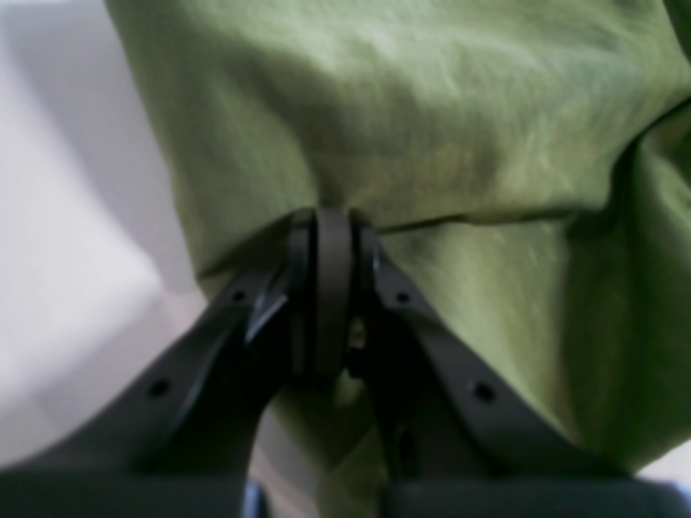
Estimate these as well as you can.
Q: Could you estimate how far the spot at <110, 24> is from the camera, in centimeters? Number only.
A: 11.5
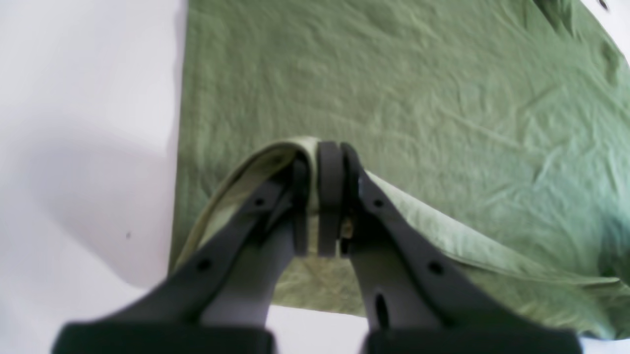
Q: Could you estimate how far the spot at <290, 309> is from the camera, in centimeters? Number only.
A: 18.8
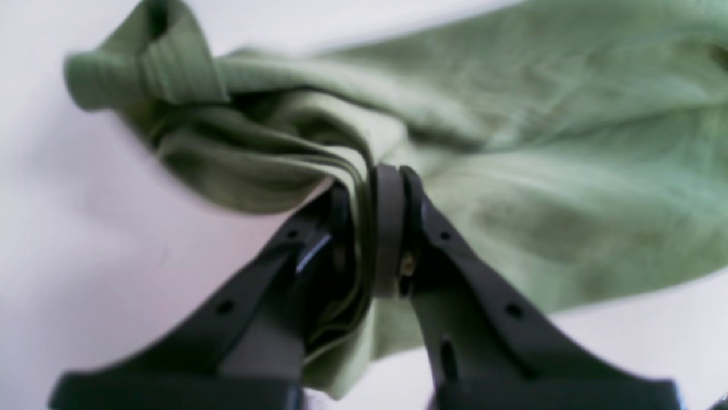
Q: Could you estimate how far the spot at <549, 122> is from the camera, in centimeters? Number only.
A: 16.9
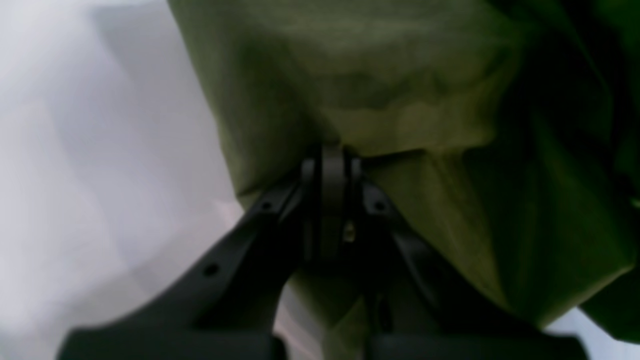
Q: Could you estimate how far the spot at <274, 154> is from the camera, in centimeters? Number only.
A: 11.1
